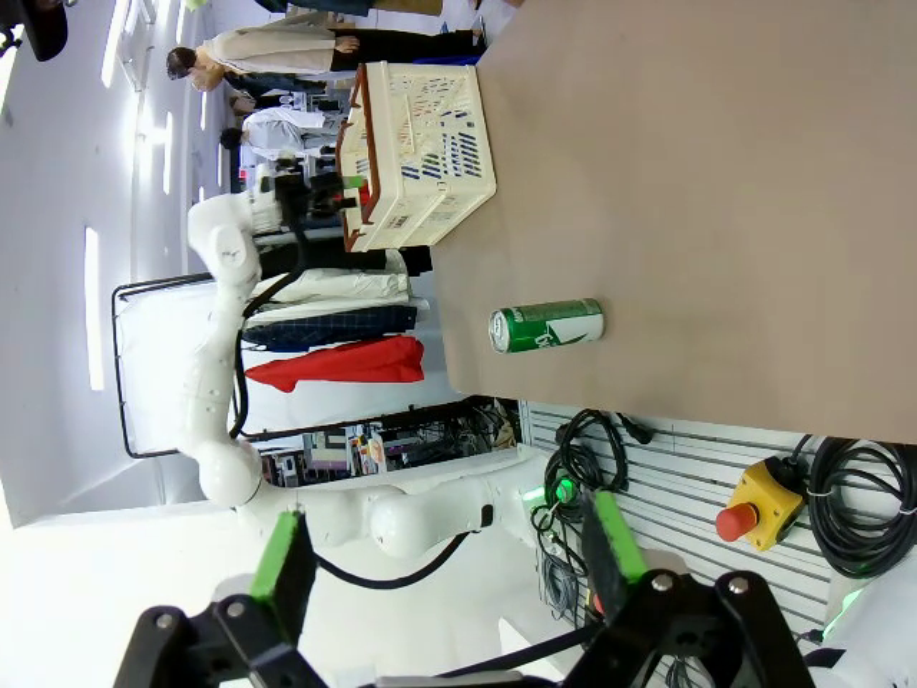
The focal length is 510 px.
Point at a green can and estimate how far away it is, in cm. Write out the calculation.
Pixel: (546, 326)
Edge pixels: (488, 333), (604, 319)
Apparent size = sqrt((604 - 488)^2 + (333 - 319)^2) = 117 px
Physical size: about 14.0 cm
Depth = focal length * physical size / apparent size = 510 * 14.0 / 117 = 61.0 cm
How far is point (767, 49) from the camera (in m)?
0.305
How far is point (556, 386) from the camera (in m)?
0.736
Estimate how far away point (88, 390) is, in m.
2.631
